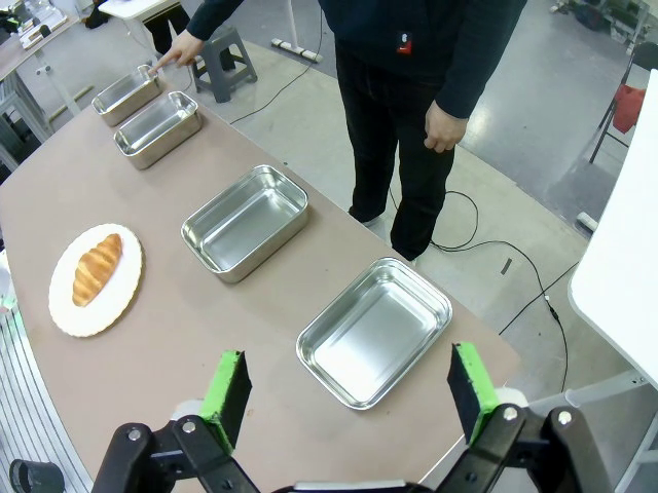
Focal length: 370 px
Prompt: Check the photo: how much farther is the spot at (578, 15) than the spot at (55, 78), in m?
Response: ~1.14 meters

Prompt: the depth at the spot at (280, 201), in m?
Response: ~0.62 meters

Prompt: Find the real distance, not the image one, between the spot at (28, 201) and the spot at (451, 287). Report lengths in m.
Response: ~1.49 meters

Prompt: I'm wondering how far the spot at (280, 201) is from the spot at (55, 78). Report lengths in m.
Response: ~1.82 meters

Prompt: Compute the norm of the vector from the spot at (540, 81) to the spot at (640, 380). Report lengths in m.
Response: ~2.28 meters

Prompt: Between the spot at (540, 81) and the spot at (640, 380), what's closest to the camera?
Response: The spot at (640, 380)

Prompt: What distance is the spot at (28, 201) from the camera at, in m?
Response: ~0.72 meters

